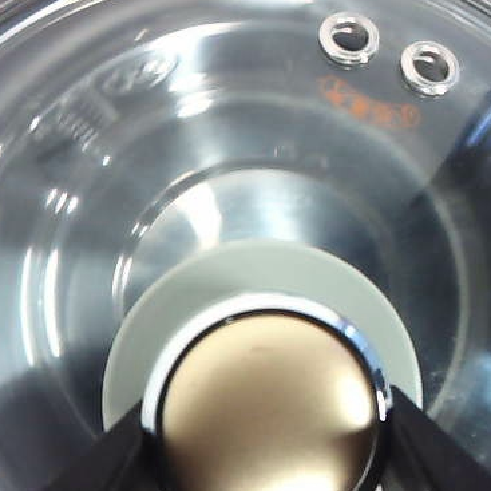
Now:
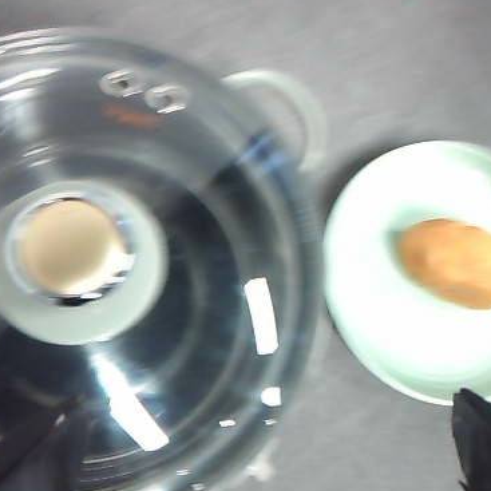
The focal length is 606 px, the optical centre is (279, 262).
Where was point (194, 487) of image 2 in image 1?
out of view
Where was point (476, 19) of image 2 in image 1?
out of view
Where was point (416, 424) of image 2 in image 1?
out of view
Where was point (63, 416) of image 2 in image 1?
on the gripper
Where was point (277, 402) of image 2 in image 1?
out of view
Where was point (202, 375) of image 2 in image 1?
hidden
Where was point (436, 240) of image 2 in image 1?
out of view
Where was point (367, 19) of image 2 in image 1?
out of view
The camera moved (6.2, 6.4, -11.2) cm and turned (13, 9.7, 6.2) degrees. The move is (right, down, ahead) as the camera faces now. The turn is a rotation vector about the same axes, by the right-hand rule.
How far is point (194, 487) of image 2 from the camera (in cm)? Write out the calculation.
In image 1: out of view, so can't triangulate
Estimated depth ≈ 28.7 cm
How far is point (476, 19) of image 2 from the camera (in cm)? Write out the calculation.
In image 1: out of view, so can't triangulate
Estimated depth ≈ 54.4 cm
